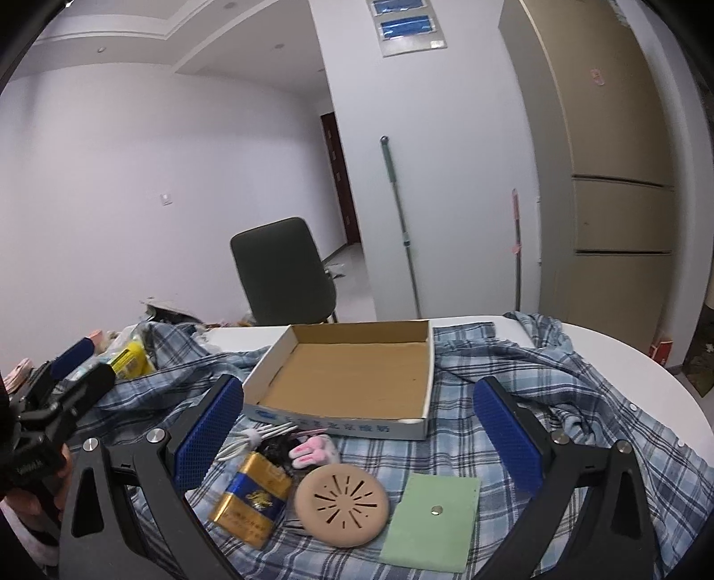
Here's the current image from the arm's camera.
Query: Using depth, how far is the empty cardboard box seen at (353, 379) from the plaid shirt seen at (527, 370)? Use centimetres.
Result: 23
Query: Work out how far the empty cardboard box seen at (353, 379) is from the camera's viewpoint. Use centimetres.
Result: 37
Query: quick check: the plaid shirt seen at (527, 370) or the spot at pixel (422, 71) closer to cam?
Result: plaid shirt seen at (527, 370)
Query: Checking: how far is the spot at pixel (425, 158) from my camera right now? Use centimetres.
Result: 117
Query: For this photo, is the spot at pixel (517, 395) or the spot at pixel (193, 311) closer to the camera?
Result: spot at pixel (517, 395)
